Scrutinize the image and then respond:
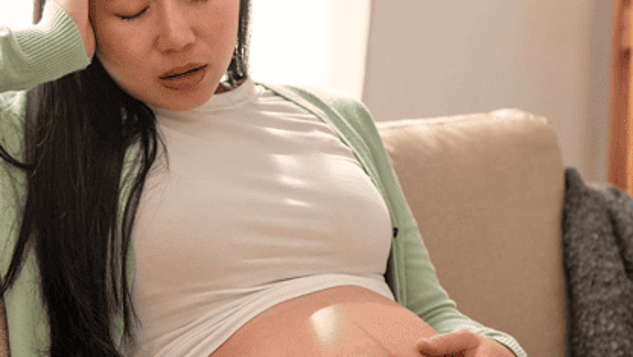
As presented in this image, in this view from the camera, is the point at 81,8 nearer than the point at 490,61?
Yes

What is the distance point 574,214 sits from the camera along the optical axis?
73.1 inches

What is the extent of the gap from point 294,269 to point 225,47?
0.78 ft

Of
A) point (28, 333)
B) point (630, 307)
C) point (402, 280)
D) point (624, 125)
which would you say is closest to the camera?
point (28, 333)

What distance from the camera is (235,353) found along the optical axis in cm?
123

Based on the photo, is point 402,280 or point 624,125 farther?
point 624,125

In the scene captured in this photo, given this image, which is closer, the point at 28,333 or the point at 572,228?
the point at 28,333

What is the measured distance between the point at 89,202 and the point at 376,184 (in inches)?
15.9

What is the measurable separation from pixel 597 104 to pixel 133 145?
6.80 ft

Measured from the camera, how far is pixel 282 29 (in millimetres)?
2295

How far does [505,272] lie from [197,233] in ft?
1.97

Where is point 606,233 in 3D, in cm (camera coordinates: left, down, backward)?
(-40, 8, -184)

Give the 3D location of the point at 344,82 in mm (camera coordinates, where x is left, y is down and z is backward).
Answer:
(-49, -172, -2360)

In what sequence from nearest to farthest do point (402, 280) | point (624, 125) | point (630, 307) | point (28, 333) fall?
1. point (28, 333)
2. point (402, 280)
3. point (630, 307)
4. point (624, 125)

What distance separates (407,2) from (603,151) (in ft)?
2.68

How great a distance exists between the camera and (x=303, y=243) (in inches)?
52.5

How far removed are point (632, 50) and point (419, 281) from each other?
4.48 ft

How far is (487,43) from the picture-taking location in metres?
2.86

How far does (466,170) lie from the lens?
1770 mm

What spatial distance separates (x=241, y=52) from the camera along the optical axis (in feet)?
4.83

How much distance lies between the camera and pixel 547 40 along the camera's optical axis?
3010mm

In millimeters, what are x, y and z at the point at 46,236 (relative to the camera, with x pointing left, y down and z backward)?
(259, 55, -1222)

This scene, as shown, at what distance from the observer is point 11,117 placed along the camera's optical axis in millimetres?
1303
